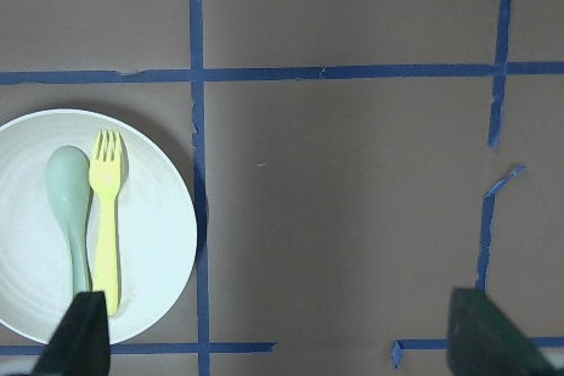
| the plate @ (1, 231) side relative to gripper (left/right) | left |
| the plate @ (1, 231) depth (inches) | 18.7 |
